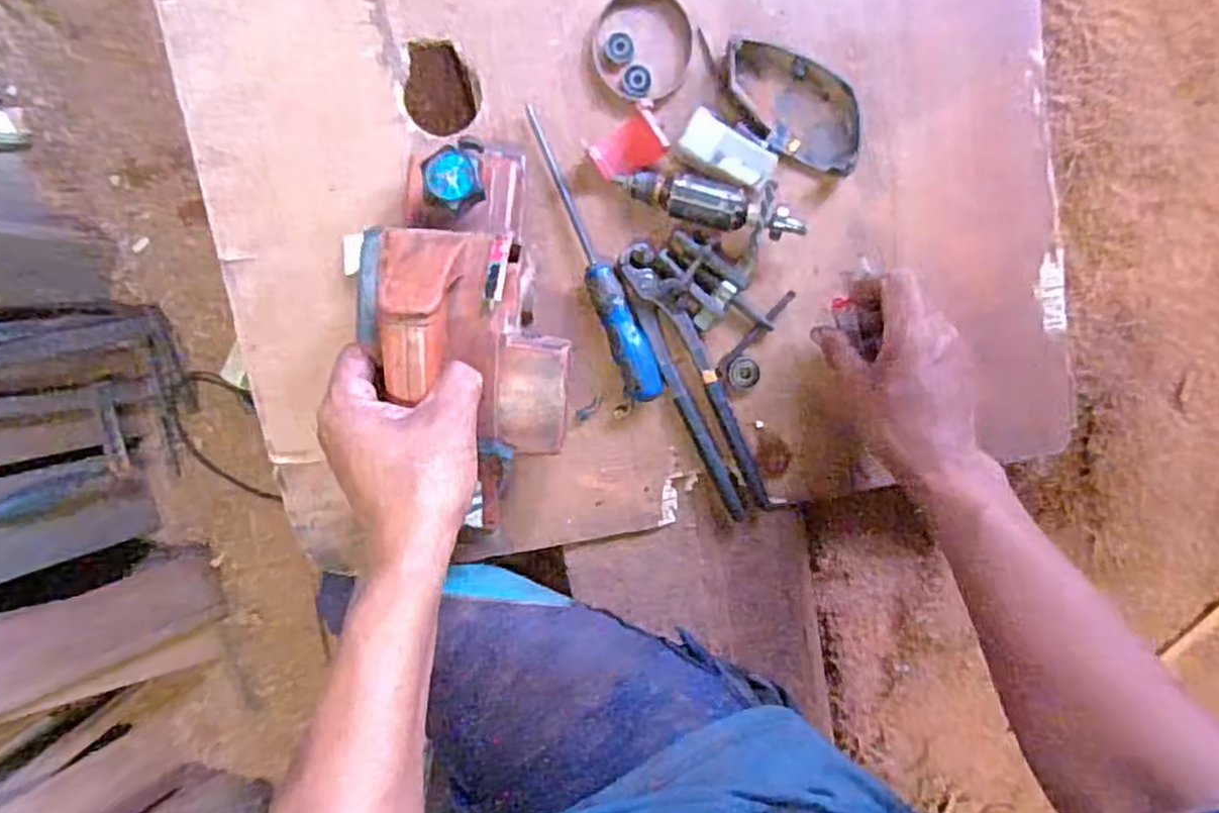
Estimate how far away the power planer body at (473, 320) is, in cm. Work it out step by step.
Edges: (412, 164), (496, 503)
Real size parallel to the image plane ≈ 21.9 cm
Apparent size = sqrt((496 - 412)^2 + (503 - 164)^2) = 349 px
Focal length ≈ 750 px
Depth = focal length * real size / apparent size = 750 * 21.9 / 349 = 47.1 cm
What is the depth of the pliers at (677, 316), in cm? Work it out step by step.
Edges: (624, 252), (771, 504)
Real size parallel to the image plane ≈ 22.2 cm
Apparent size = sqrt((771 - 624)^2 + (504 - 252)^2) = 292 px
Depth = focal length * real size / apparent size = 750 * 22.2 / 292 = 57.0 cm
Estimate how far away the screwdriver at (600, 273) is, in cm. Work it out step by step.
Edges: (529, 106), (644, 402)
Real size parallel to the image plane ≈ 23.4 cm
Apparent size = sqrt((644 - 529)^2 + (402 - 106)^2) = 318 px
Depth = focal length * real size / apparent size = 750 * 23.4 / 318 = 55.2 cm
